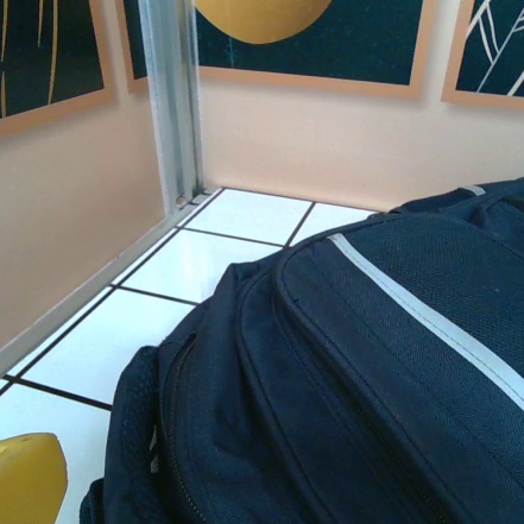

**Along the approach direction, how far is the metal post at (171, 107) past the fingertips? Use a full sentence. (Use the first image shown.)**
Ignoring sideways offset, the metal post at (171, 107) is ahead of the fingertips along the tool axis by 42.9 cm.

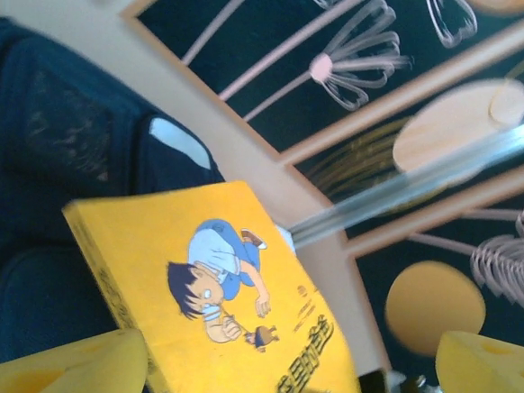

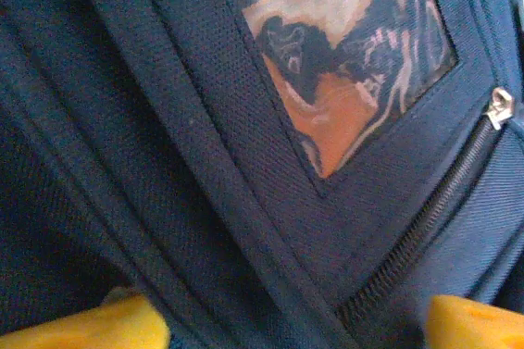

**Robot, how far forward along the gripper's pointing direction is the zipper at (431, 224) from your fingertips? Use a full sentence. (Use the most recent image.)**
Counting only the direction the gripper points, the zipper at (431, 224) is ahead of the jaw tips by 3.5 cm.

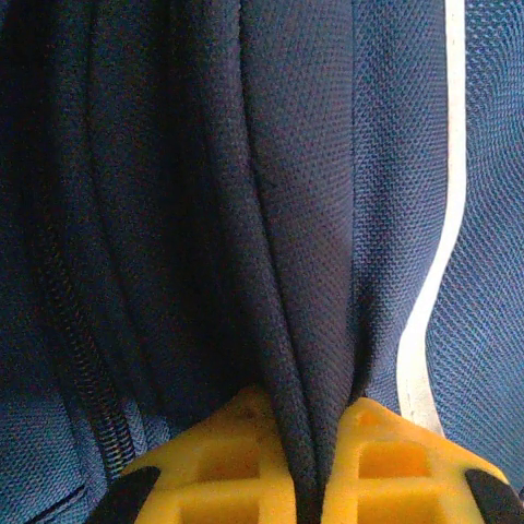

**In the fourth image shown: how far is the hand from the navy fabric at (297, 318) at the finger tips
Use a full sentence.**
From the fingertips, the distance to the navy fabric at (297, 318) comes to 3.1 cm.

